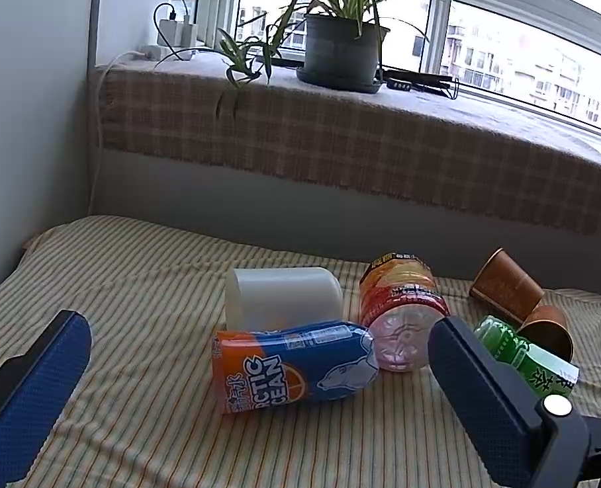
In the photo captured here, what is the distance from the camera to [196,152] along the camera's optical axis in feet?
1.94

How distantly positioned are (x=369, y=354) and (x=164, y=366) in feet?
0.57

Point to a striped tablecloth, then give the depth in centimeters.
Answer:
(189,445), 26.9 centimeters

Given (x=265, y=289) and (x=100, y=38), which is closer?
(x=265, y=289)

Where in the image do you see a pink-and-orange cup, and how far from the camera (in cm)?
(398,313), 34.5 cm

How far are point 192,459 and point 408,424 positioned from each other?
7.05 inches

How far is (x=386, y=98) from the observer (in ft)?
2.04

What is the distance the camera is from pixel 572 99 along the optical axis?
4.046 ft

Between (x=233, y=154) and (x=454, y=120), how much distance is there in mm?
336

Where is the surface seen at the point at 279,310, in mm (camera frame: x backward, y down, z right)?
(-340, 56, -17)

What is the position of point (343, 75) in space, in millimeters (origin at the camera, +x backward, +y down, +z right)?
(-625, -274, 75)

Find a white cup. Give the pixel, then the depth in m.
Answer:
(282, 296), 0.345 m

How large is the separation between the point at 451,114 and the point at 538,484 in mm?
642

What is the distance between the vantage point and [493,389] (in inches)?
3.09

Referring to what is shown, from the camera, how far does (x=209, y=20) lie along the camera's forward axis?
112.2cm

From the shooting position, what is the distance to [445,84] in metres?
0.89

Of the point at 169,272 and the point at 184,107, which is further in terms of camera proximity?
the point at 184,107

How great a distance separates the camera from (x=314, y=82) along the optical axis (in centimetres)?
63.3

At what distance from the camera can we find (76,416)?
0.26m

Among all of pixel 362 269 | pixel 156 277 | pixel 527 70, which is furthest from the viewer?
pixel 527 70
